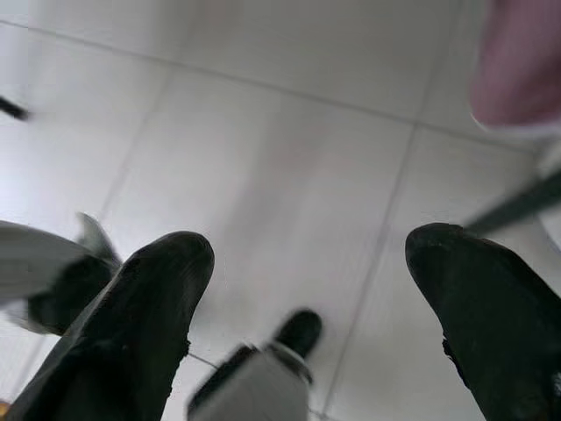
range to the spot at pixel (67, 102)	85.5 cm.
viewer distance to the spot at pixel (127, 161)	78.3 cm.
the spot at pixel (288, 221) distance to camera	68.9 cm.
